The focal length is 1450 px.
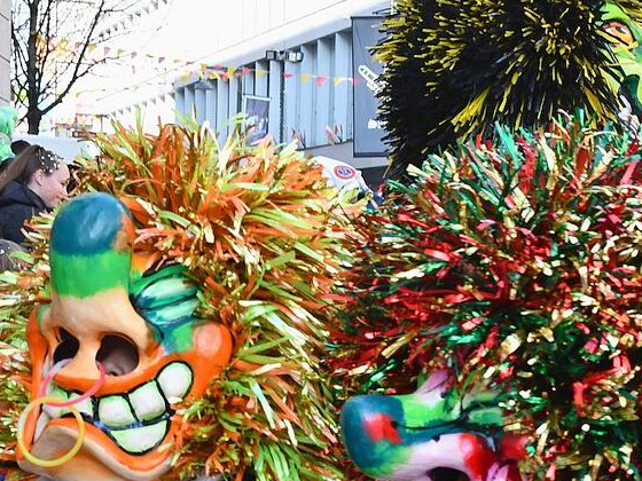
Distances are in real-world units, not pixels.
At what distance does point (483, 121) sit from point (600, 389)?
1044 millimetres

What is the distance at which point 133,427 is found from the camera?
195 cm

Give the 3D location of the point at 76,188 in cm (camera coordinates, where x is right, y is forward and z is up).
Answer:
(-38, 228, 8)

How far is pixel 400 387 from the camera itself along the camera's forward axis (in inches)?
71.9

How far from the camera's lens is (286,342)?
200 centimetres

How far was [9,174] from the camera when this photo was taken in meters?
5.14

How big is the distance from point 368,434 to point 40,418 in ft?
1.70

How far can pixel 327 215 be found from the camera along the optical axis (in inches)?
83.3

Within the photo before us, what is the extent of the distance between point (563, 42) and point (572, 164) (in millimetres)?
805

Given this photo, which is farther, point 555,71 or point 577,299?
point 555,71

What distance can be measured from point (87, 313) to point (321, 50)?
26195 mm

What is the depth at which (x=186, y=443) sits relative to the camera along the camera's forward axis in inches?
77.1

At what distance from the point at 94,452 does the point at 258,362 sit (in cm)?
25

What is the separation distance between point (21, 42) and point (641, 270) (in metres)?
18.1

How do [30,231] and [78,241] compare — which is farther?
[30,231]

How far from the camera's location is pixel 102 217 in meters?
1.96

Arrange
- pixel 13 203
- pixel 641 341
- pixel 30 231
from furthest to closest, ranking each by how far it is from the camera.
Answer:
1. pixel 13 203
2. pixel 30 231
3. pixel 641 341

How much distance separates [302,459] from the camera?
6.53 ft

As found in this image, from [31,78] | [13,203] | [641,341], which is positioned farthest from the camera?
[31,78]

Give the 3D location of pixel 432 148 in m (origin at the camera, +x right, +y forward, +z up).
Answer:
(0.21, 2.72, 0.17)

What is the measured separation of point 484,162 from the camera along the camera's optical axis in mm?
1800

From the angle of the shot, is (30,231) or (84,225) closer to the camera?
(84,225)

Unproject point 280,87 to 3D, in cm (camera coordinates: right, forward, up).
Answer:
(-83, 2972, 311)
